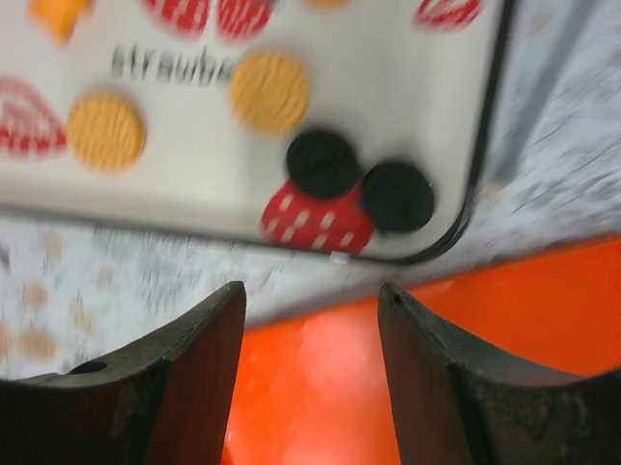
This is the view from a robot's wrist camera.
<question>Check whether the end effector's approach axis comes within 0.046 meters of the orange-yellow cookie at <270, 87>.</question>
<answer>yes</answer>
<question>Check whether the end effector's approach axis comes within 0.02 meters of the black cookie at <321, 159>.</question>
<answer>no</answer>
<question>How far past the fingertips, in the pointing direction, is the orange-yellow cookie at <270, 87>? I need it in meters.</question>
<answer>0.149 meters</answer>
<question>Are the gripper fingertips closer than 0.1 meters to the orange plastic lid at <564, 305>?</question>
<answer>no</answer>
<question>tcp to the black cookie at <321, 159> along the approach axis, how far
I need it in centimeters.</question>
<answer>11.7 centimeters</answer>
